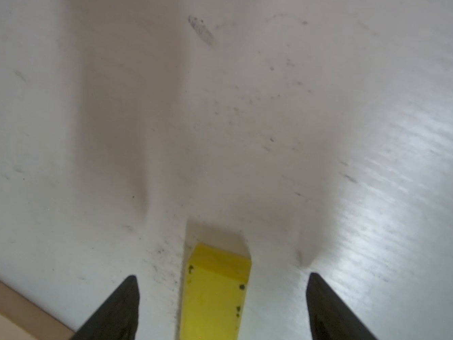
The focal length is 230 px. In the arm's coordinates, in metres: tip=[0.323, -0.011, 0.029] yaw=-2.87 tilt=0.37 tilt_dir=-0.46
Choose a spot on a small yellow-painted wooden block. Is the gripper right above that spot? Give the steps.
Small yellow-painted wooden block: at (214, 311)
Spot straight below the gripper: (220, 280)
Offset right in the image ≈ -0.004 m
Offset up in the image ≈ -0.017 m
Image right, in the arm's axes = (cos(yaw), sin(yaw)) = (cos(-2.87), sin(-2.87)) = (-0.963, -0.268)
Image up, in the arm's axes = (-sin(yaw), cos(yaw)) = (0.268, -0.963)
Move = offset right × image right + offset up × image up = -0.004 × (-0.963, -0.268) + (-0.017) × (0.268, -0.963) = (-0.001, 0.017) m
Goal = tip + move = (0.323, -0.011) + (-0.001, 0.017) = (0.322, 0.006) m
Distance to move = √((-0.001)² + 0.017²) = 0.017 m
Lined up (within 0.02 m)? 0.017 < 0.02, so yes
